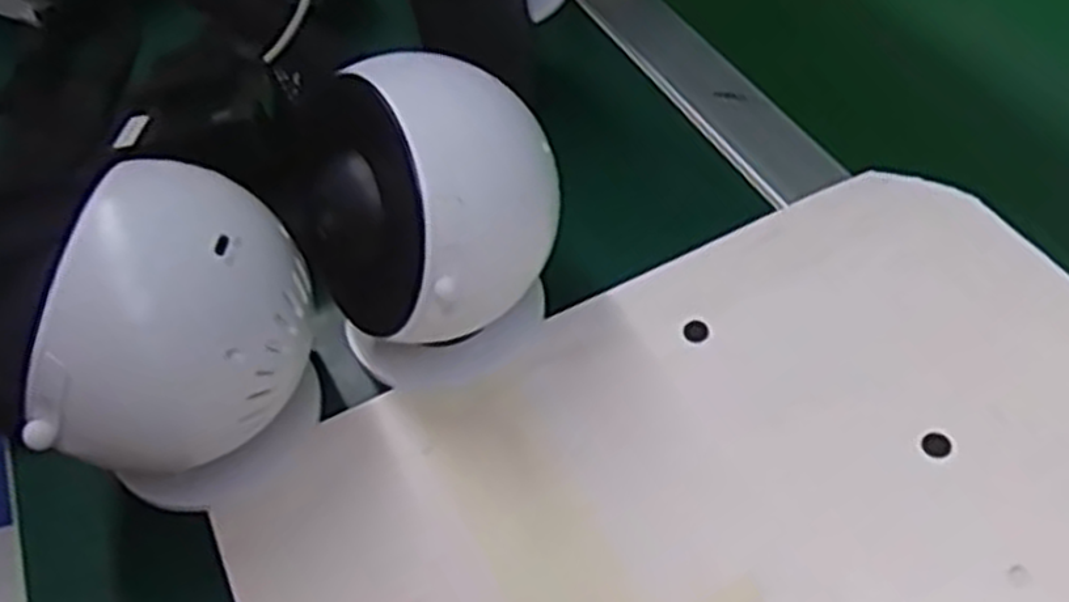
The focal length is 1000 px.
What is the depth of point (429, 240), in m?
0.34
